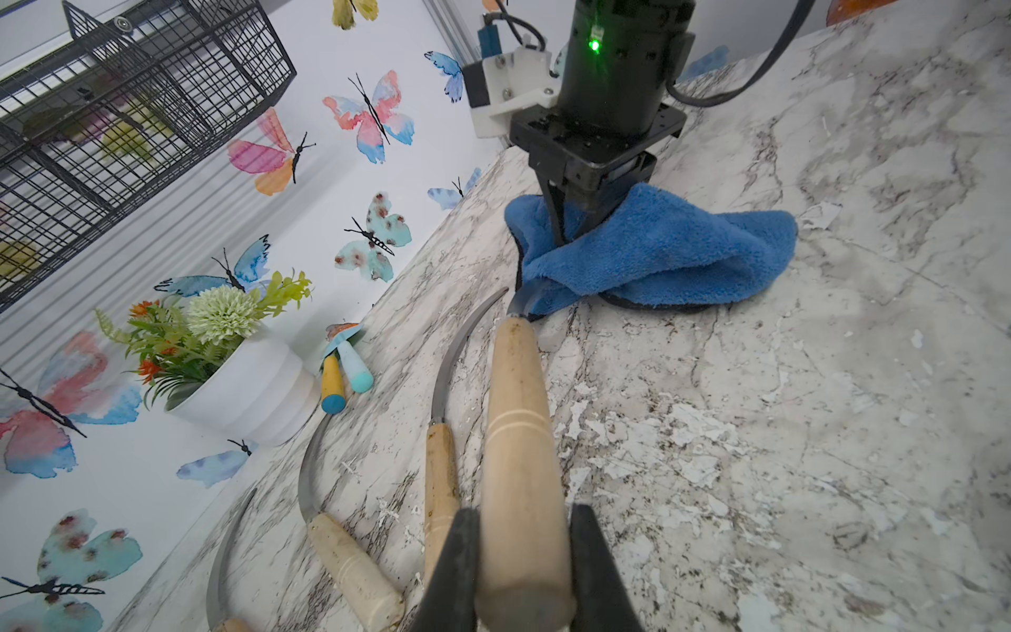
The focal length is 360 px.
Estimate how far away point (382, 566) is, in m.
0.250
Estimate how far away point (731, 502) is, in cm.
16.7
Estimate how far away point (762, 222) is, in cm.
23.0
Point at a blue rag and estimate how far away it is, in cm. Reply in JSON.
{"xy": [657, 246], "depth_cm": 20.5}
